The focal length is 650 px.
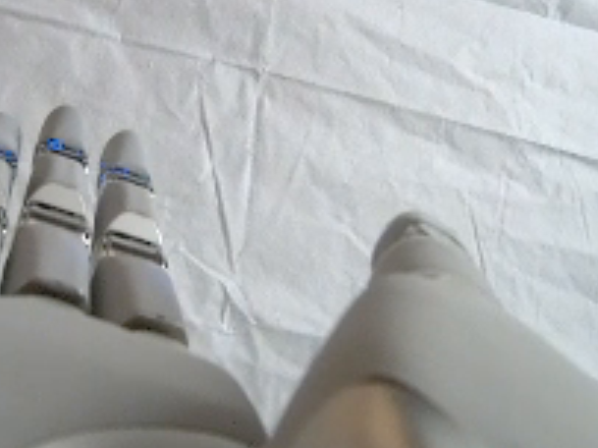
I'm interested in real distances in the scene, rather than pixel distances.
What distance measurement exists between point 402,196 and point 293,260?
0.121 metres

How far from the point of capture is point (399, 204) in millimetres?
627

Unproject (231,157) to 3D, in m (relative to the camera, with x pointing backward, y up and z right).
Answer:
(-0.559, 0.053, -0.060)

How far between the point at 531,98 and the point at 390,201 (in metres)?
0.182

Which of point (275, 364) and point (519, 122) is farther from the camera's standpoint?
point (519, 122)

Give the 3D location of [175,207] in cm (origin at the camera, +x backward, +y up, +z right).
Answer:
(-53.6, 1.3, -10.4)

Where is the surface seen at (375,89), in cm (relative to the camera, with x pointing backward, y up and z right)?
(-61.9, 11.6, 6.5)

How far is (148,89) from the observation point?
0.531 m

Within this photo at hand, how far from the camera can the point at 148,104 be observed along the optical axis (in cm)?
53.0

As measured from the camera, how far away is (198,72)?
54.9 cm

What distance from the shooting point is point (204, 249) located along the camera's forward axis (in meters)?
0.544

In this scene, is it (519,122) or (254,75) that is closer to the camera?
(254,75)

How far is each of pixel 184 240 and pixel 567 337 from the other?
38.5 cm

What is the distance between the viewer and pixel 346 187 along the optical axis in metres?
0.604

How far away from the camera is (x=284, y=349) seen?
57.3cm

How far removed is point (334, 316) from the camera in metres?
0.595

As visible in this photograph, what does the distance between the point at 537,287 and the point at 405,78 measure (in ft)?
0.727

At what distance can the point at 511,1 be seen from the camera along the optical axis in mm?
681

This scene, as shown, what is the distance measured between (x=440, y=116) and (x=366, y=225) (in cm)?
12.3

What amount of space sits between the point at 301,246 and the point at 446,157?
16.5 centimetres
